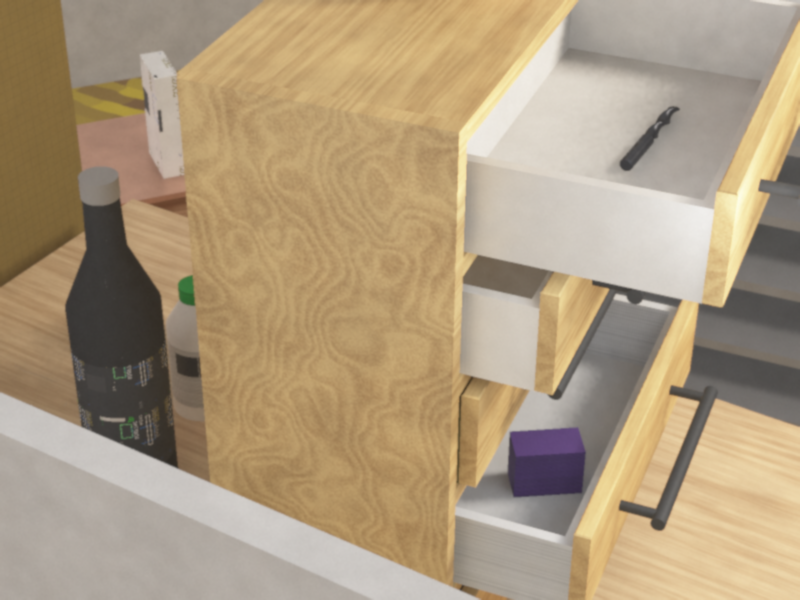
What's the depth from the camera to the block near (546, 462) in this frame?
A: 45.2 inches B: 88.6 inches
A: 45.2 inches
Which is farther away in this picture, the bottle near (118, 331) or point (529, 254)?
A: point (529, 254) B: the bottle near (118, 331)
B: the bottle near (118, 331)
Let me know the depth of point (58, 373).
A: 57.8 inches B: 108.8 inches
A: 57.8 inches
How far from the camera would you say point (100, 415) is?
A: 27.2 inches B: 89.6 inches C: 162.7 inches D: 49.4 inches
D: 49.4 inches
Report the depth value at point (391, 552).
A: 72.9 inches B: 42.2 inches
B: 42.2 inches
